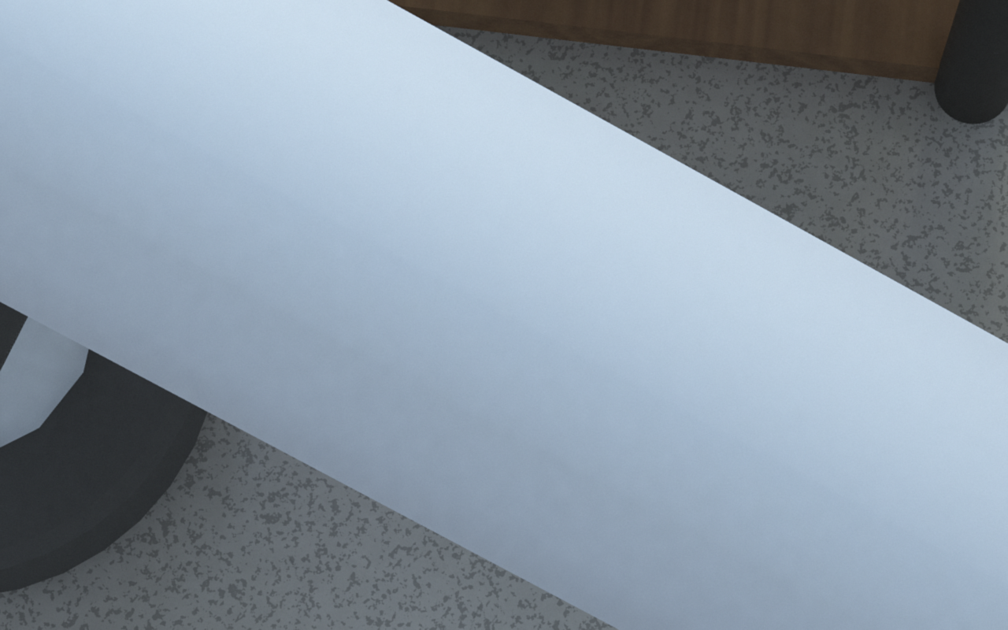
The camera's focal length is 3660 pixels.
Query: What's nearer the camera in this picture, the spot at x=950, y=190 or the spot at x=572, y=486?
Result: The spot at x=572, y=486
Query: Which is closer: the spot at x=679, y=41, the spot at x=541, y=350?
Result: The spot at x=541, y=350
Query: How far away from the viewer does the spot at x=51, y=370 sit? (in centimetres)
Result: 89.5 centimetres
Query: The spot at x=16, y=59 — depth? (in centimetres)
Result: 60.1 centimetres
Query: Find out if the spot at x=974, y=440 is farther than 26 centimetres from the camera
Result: Yes
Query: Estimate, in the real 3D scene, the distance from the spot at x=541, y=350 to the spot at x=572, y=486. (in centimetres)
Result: 2.5 centimetres
